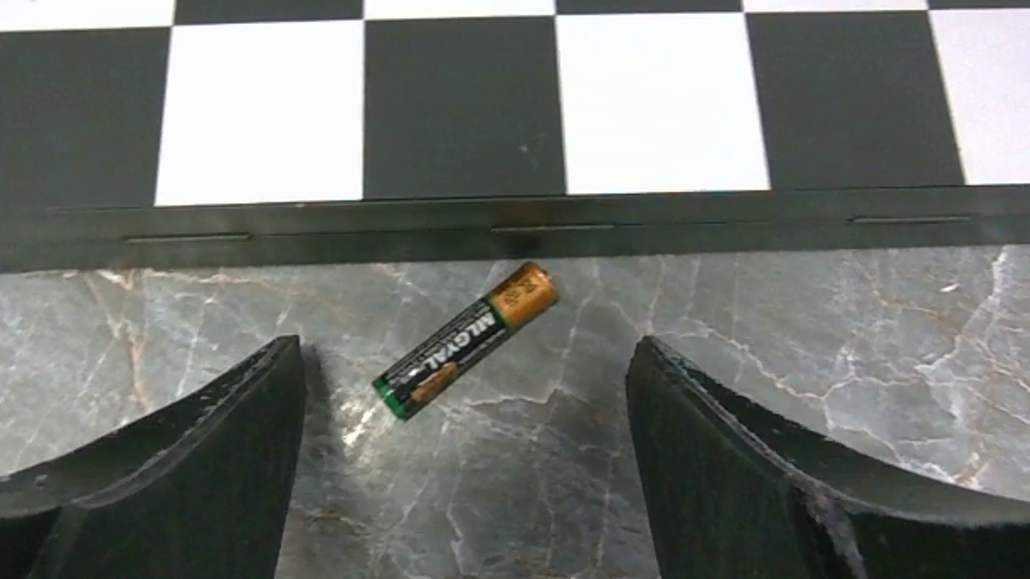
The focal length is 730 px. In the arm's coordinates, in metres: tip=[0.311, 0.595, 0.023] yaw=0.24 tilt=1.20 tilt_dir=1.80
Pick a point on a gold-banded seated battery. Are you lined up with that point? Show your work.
Gold-banded seated battery: at (510, 307)
Spot straight below the gripper: (466, 350)
Offset right in the image ≈ 0.009 m
Offset up in the image ≈ 0.008 m
Image right, in the arm's axes = (cos(yaw), sin(yaw)) = (cos(0.24), sin(0.24)) = (0.971, 0.238)
Image up, in the arm's axes = (-sin(yaw), cos(yaw)) = (-0.238, 0.971)
Move = offset right * image right + offset up * image up = 0.009 * (0.971, 0.238) + 0.008 * (-0.238, 0.971) = (0.007, 0.010) m
Goal = tip + move = (0.311, 0.595) + (0.007, 0.010) = (0.318, 0.605) m
Length of the move = sqrt(0.007^2 + 0.010^2) = 0.012 m
Lined up (within 0.02 m)? 0.012 < 0.02, so yes
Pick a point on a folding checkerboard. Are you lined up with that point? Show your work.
Folding checkerboard: at (243, 63)
Spot straight below the gripper: (466, 350)
Offset right in the image ≈ -0.041 m
Offset up in the image ≈ 0.045 m
Image right, in the arm's axes = (cos(yaw), sin(yaw)) = (cos(0.24), sin(0.24)) = (0.971, 0.238)
Image up, in the arm's axes = (-sin(yaw), cos(yaw)) = (-0.238, 0.971)
Move = offset right * image right + offset up * image up = -0.041 * (0.971, 0.238) + 0.045 * (-0.238, 0.971) = (-0.051, 0.034) m
Goal = tip + move = (0.311, 0.595) + (-0.051, 0.034) = (0.260, 0.629) m
Length of the move = sqrt((-0.051)^2 + 0.034^2) = 0.061 m
Lined up (within 0.02 m)? 0.061 >= 0.02, so no
